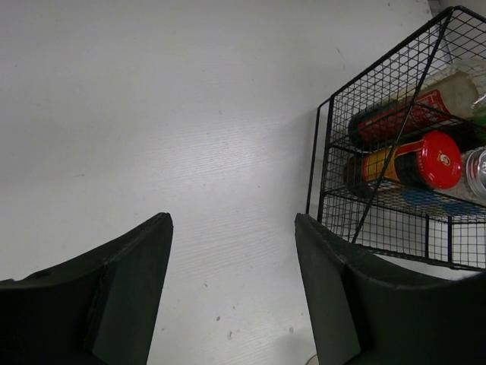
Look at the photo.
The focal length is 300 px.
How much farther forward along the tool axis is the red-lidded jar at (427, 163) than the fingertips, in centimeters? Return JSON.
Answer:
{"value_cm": 13.5}
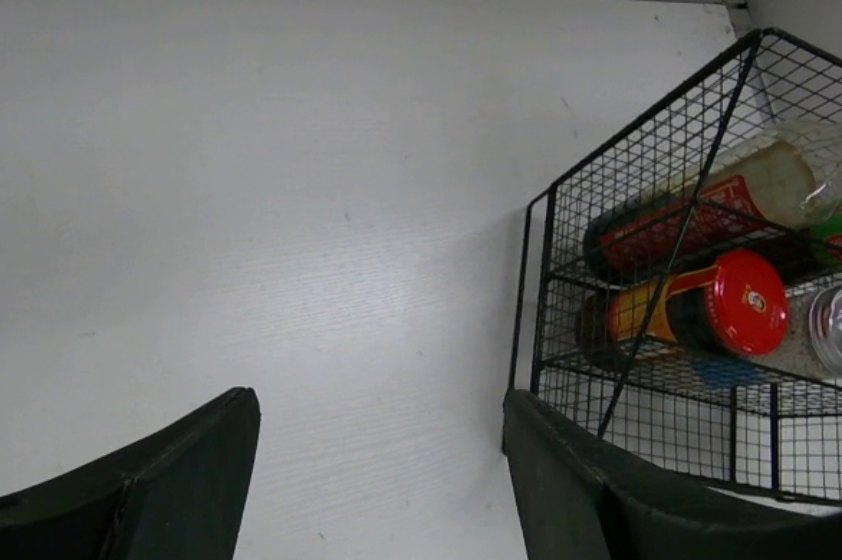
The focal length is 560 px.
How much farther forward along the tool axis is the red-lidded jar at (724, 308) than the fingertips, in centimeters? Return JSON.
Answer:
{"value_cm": 13.7}
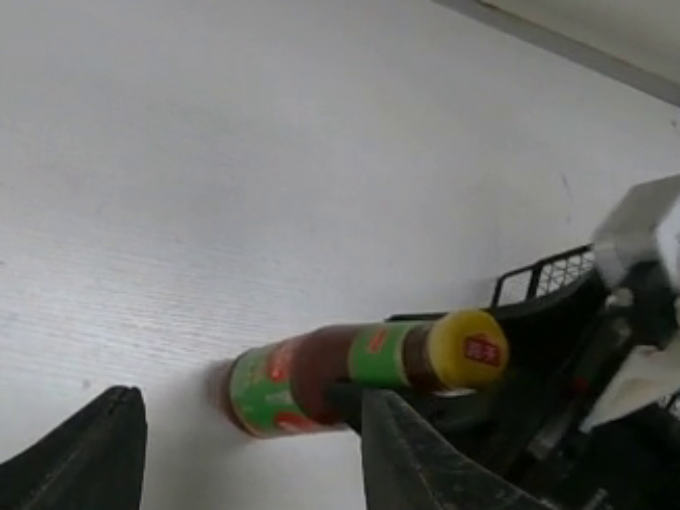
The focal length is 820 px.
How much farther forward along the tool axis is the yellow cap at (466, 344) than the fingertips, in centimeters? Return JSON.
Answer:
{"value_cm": 11.1}
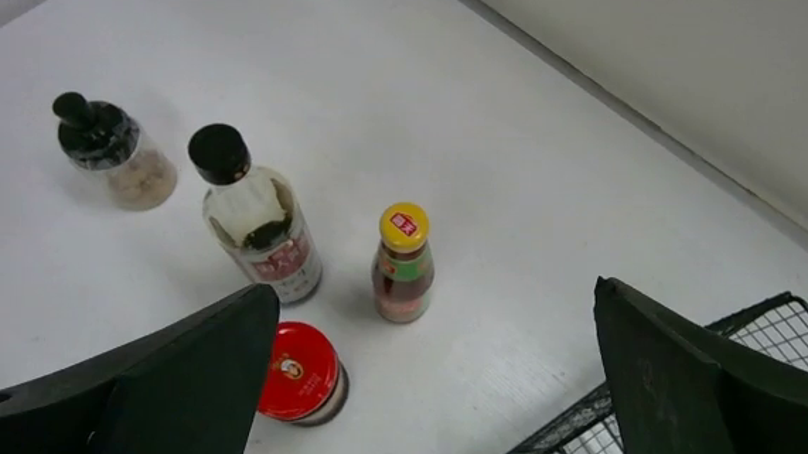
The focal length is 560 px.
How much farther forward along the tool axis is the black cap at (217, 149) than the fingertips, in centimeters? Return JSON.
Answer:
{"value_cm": 15.3}
